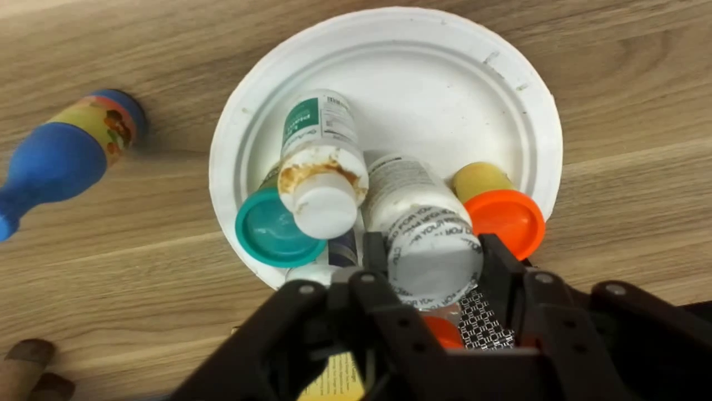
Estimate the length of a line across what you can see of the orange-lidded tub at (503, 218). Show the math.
Actual span ≈ 6.7 cm
Edge pixels: (457, 172), (537, 248)
Span in the image = √((537 - 457)² + (248 - 172)²) = 110 px
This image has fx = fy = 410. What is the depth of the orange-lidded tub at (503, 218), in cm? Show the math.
Distance from the camera = focal length × actual span / span in the image = 410 × 6.7 / 110 = 25.0 cm
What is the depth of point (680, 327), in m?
0.10
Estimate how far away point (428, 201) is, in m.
0.17
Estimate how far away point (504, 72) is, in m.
0.22
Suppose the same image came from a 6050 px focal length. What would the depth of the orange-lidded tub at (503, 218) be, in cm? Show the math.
Distance from the camera = focal length × actual span / span in the image = 6050 × 6.7 / 110 = 368.5 cm
